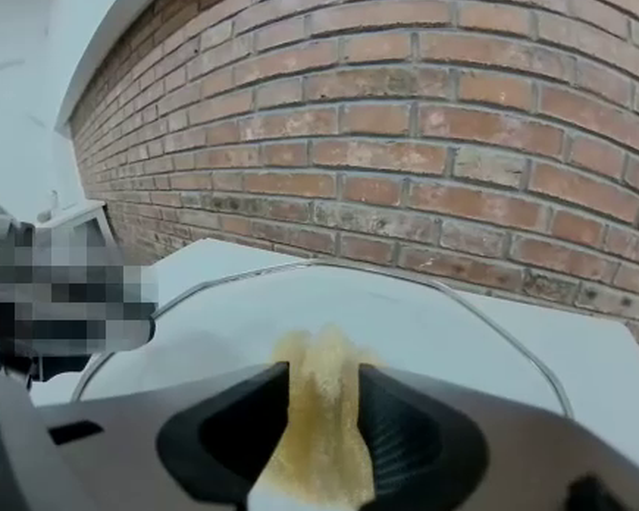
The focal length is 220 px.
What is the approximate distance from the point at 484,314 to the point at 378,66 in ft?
1.291

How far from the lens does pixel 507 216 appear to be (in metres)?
0.295

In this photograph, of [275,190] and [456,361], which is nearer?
[456,361]

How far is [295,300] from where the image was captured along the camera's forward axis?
0.277 meters

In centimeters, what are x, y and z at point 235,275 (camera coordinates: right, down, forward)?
(-13.3, 3.1, 34.0)

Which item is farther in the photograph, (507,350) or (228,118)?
(228,118)

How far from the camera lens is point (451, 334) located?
0.216m

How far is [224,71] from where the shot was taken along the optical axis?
396 mm

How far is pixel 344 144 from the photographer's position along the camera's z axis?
368mm

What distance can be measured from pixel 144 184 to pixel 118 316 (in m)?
0.916

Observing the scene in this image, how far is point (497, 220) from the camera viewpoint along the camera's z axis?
306mm

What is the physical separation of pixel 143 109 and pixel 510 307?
110.1 centimetres

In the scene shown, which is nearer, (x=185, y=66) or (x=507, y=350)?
(x=507, y=350)

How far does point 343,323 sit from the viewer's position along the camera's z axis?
240mm

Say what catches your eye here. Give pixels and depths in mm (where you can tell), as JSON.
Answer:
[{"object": "lid", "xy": [467, 320], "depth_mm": 229}, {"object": "yellow sponge", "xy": [322, 419]}, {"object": "brick wall", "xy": [467, 129], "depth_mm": 272}]

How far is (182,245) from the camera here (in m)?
0.785

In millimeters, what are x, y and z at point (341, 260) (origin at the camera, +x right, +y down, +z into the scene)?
(48, 11, 477)

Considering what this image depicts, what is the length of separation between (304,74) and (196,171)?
0.411 m
